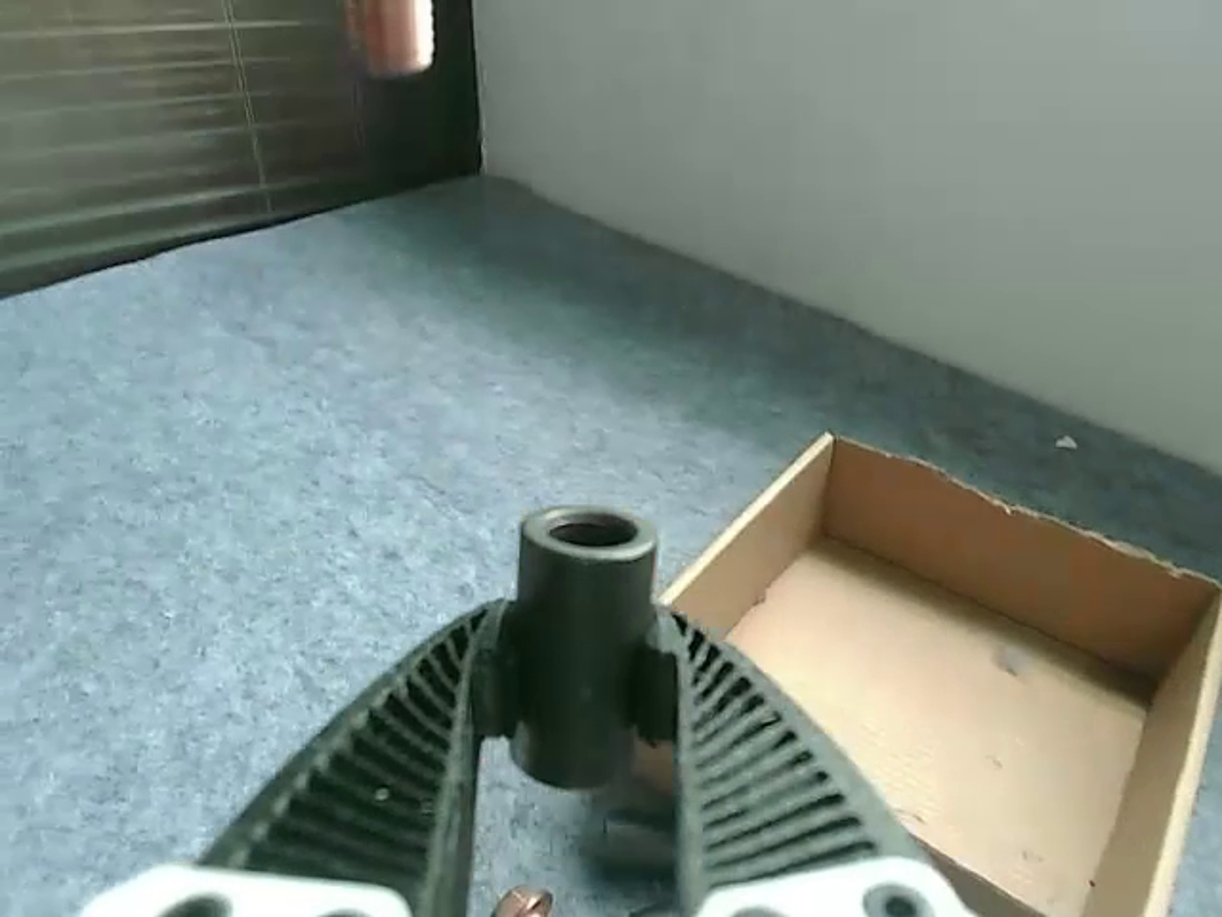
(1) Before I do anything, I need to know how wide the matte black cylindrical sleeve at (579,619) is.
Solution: 1.7 cm
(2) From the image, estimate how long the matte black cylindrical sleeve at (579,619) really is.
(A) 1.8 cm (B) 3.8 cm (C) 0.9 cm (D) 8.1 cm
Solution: (B) 3.8 cm
